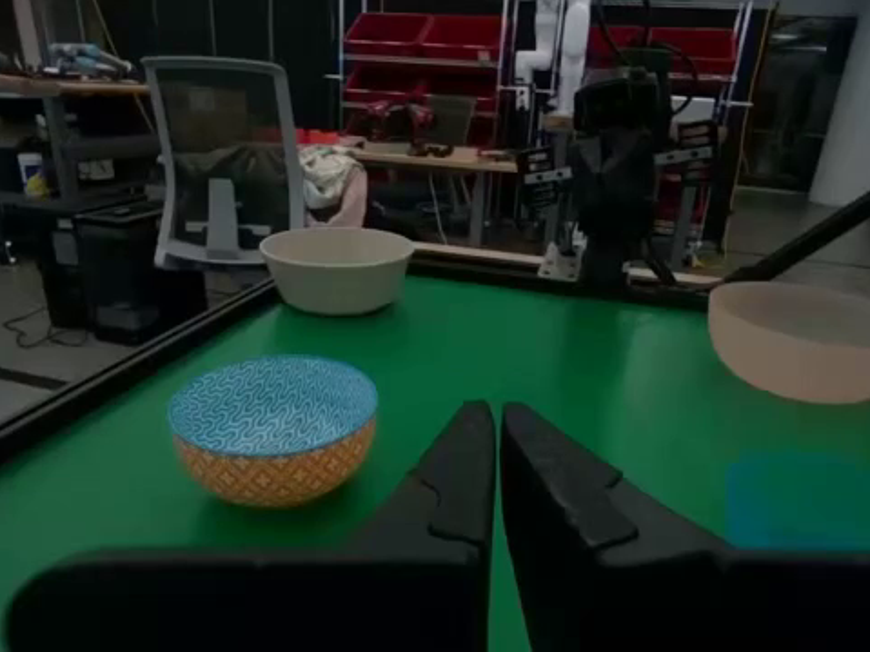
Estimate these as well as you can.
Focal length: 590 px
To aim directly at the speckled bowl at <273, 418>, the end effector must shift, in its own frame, down.
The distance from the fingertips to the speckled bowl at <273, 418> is 29.2 centimeters.
